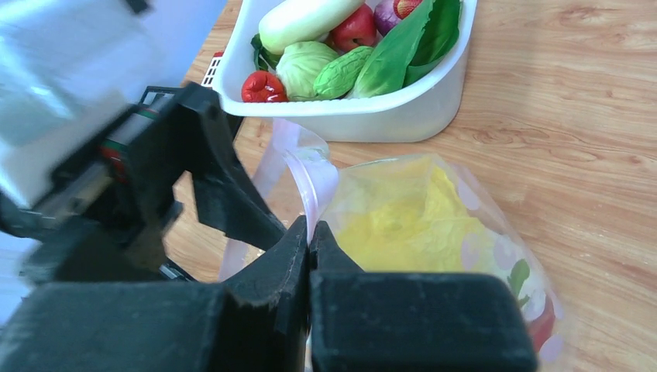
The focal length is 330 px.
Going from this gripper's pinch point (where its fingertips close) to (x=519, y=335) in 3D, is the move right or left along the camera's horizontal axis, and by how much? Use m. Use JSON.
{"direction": "right", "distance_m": 0.024}

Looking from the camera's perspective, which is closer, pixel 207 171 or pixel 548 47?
pixel 207 171

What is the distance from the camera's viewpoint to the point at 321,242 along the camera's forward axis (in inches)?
4.35

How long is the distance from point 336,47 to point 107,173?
463 mm

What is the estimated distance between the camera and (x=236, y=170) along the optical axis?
0.188m

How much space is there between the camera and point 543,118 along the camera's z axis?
1.304 feet

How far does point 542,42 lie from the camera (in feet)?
1.411

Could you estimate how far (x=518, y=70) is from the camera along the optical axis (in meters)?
0.432

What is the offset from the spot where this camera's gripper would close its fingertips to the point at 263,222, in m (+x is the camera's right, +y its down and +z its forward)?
(-0.031, 0.006, 0.053)

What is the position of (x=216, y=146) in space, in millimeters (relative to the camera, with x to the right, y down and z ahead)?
(-57, -20, 173)

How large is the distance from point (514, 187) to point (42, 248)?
0.419 metres

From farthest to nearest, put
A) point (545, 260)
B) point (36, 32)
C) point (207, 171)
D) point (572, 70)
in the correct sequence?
1. point (572, 70)
2. point (545, 260)
3. point (207, 171)
4. point (36, 32)

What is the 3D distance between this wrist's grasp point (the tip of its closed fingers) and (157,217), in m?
0.082

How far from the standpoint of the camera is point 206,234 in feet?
1.919

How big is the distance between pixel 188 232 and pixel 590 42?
66.6 cm

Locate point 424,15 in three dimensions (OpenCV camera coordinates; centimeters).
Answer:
(9.1, -15.5, 30.3)

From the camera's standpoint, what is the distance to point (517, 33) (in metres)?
0.451

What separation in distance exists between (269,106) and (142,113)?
26.4 centimetres

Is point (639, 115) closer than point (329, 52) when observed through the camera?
Yes

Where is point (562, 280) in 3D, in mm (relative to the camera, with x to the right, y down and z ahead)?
(242, 99, 335)

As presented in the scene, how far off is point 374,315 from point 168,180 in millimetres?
163

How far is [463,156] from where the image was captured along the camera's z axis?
42.5 centimetres

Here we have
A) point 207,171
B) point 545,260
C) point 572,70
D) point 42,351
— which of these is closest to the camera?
point 42,351

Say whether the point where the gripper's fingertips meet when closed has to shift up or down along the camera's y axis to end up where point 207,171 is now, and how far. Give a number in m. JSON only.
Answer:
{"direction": "up", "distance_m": 0.025}

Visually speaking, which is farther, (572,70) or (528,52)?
(528,52)

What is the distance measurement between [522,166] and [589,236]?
0.099 m

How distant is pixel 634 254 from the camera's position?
1.041ft
